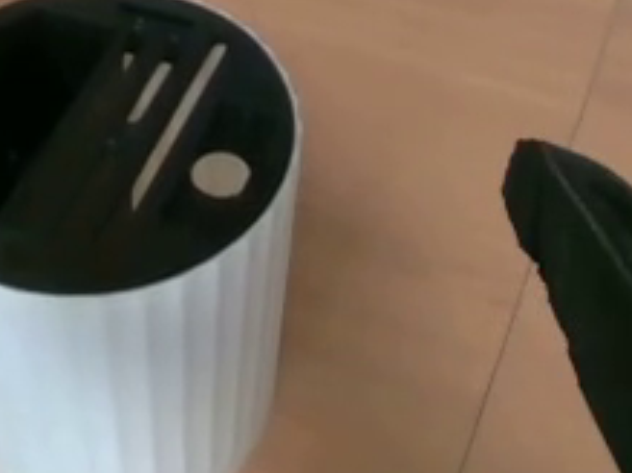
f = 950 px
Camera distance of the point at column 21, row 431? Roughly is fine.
It's about 35cm away.
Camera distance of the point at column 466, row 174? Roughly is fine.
It's about 59cm away.
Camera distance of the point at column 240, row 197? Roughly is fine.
It's about 31cm away.
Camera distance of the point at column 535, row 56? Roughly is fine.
It's about 66cm away.
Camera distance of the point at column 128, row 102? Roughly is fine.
It's about 33cm away.
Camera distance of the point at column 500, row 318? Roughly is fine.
It's about 53cm away.
